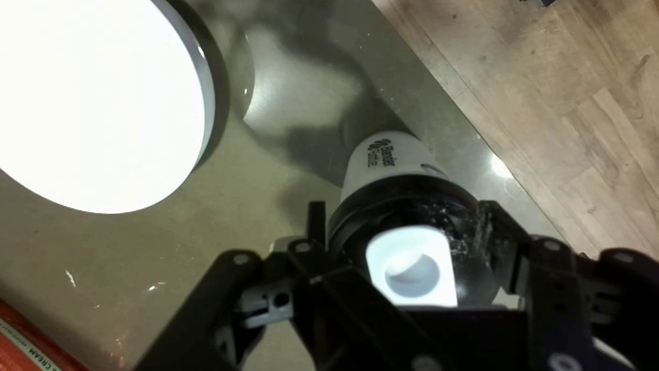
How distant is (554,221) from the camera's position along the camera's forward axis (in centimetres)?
137.7

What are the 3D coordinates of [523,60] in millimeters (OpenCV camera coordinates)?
(588, -379, 1166)

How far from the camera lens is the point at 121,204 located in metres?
0.274

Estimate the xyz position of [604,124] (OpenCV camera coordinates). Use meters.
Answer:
(0.883, -0.196, 1.228)

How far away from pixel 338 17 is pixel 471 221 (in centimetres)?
18.3

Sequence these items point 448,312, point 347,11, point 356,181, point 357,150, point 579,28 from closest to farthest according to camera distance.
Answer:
point 448,312
point 356,181
point 347,11
point 357,150
point 579,28

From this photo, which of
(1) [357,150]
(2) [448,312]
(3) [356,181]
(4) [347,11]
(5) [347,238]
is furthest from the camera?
(1) [357,150]

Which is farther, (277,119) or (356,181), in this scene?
(277,119)

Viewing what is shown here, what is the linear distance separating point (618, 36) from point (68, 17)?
1387mm

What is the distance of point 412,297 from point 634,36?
137.4cm

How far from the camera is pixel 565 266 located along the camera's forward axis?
0.112 m

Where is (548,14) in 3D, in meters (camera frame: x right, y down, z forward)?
(0.636, -0.496, 1.112)

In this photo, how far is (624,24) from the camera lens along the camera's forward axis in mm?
1110

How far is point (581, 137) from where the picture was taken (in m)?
1.250

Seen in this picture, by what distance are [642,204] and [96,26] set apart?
165.6cm

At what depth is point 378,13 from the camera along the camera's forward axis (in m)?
0.276

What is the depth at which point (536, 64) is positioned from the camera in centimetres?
116.8

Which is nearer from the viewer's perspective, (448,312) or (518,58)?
(448,312)

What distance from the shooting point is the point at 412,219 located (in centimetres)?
16.7

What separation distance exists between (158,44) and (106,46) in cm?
3.1

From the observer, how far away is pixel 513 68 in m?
1.177

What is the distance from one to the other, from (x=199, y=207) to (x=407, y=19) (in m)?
1.003
